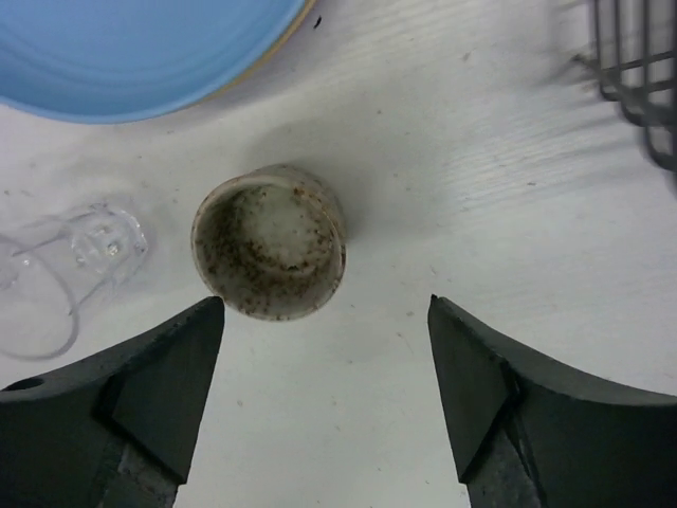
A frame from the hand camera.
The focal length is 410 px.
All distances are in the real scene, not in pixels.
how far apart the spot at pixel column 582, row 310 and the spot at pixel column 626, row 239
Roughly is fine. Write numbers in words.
Forty-four millimetres

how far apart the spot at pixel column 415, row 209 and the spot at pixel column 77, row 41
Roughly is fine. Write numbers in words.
One hundred sixty-four millimetres

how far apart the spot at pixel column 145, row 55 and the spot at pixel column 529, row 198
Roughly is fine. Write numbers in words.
One hundred eighty-three millimetres

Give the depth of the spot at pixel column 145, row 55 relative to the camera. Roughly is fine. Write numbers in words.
One hundred sixty-eight millimetres

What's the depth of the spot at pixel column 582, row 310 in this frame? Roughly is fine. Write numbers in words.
Two hundred twenty-two millimetres

